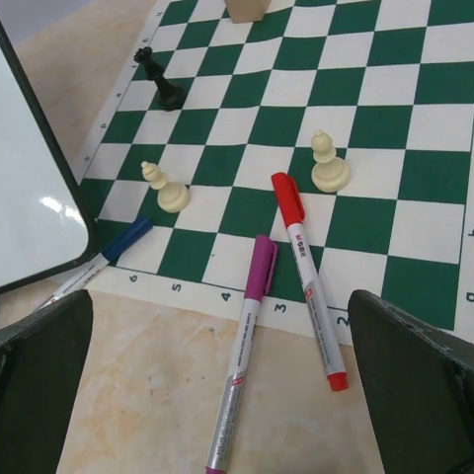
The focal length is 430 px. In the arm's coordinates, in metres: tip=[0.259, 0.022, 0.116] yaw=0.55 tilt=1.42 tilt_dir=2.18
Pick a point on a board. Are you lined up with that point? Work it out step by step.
Board: pixel (387, 73)
Spot straight below the gripper: (296, 369)
Error right in the picture ≈ 0.085 m
Error up in the picture ≈ 0.199 m
Picture right, in the arm's axes = (cos(yaw), sin(yaw)) = (cos(0.55), sin(0.55)) = (0.853, 0.523)
Picture up, in the arm's axes = (-sin(yaw), cos(yaw)) = (-0.523, 0.853)
Move = error right × picture right + error up × picture up = 0.085 × (0.853, 0.523) + 0.199 × (-0.523, 0.853) = (-0.032, 0.214) m
New position = tip + move = (0.259, 0.022) + (-0.032, 0.214) = (0.227, 0.236) m
Distance to move = √((-0.032)² + 0.214²) = 0.216 m
Lined up (within 0.02 m)? 0.216 ≥ 0.02, so no
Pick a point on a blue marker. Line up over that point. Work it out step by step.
Blue marker: pixel (140, 226)
Spot straight below the gripper: (296, 369)
Error right in the picture ≈ -0.104 m
Error up in the picture ≈ 0.110 m
Picture right, in the arm's axes = (cos(yaw), sin(yaw)) = (cos(0.55), sin(0.55)) = (0.853, 0.523)
Picture up, in the arm's axes = (-sin(yaw), cos(yaw)) = (-0.523, 0.853)
Move = error right × picture right + error up × picture up = -0.104 × (0.853, 0.523) + 0.110 × (-0.523, 0.853) = (-0.146, 0.039) m
New position = tip + move = (0.259, 0.022) + (-0.146, 0.039) = (0.113, 0.061) m
Distance to move = √((-0.146)² + 0.039²) = 0.151 m
Lined up before the move (within 0.02 m)? 0.151 ≥ 0.02, so no
